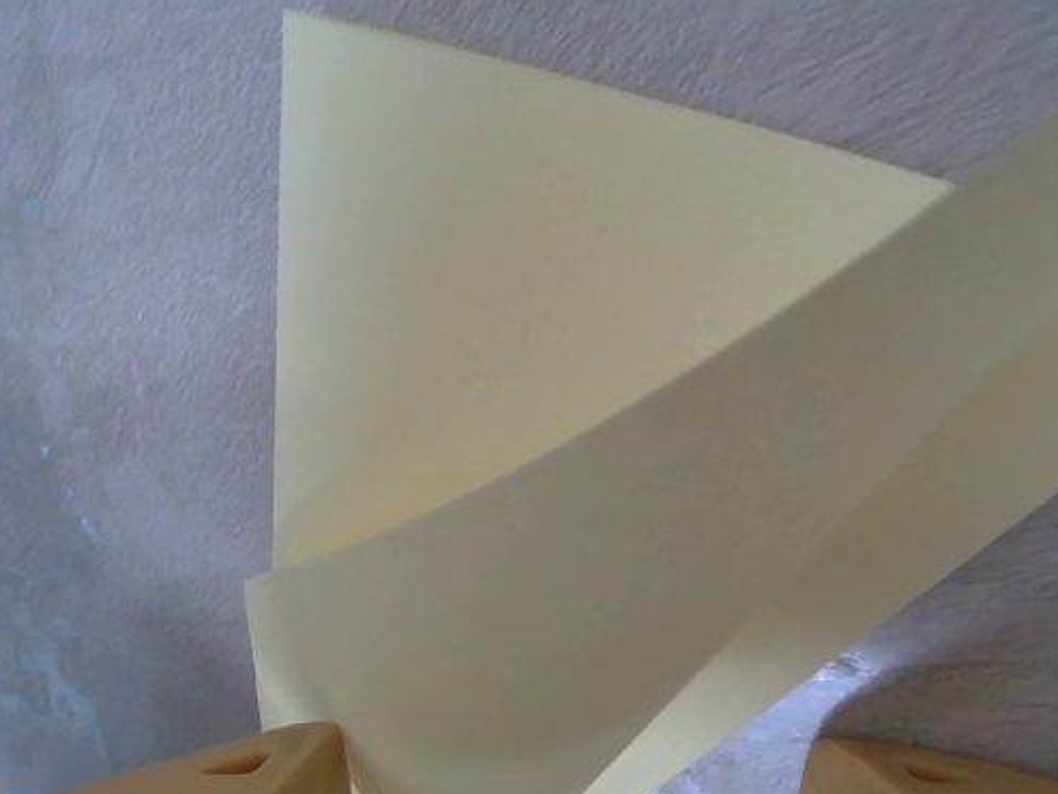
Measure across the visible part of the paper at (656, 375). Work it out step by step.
True size ~ 7.0 cm
Opposite edges: (412, 41), (850, 640)
Apparent size = sqrt((850 - 412)**2 + (640 - 41)**2) = 742 px
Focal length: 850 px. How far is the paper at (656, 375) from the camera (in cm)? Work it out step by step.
Distance from the camera = focal length * true size / apparent size = 850 * 7.0 / 742 = 8.0 cm
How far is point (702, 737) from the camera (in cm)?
9.3
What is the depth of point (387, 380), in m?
0.09
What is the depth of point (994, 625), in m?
0.08
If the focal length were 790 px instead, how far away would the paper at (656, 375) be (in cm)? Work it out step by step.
Distance from the camera = focal length * true size / apparent size = 790 * 7.0 / 742 = 7.5 cm
